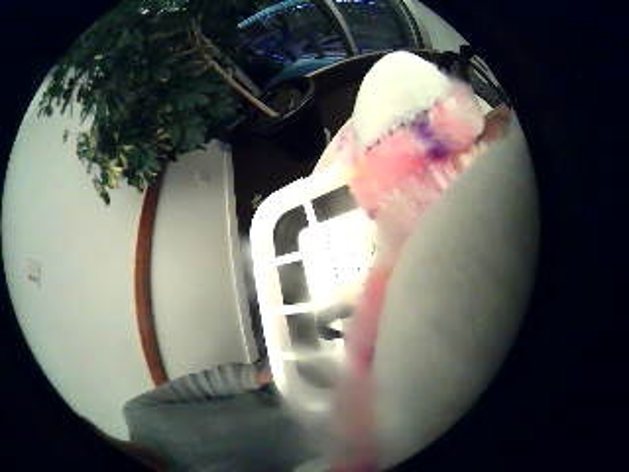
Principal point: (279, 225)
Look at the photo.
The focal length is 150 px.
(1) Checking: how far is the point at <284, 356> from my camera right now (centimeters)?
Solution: About 16.5 centimeters from the camera.
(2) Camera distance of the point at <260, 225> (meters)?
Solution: Its depth is about 0.229 meters.
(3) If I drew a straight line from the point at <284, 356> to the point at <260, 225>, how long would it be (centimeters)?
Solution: Straight line: 19.3 centimeters.
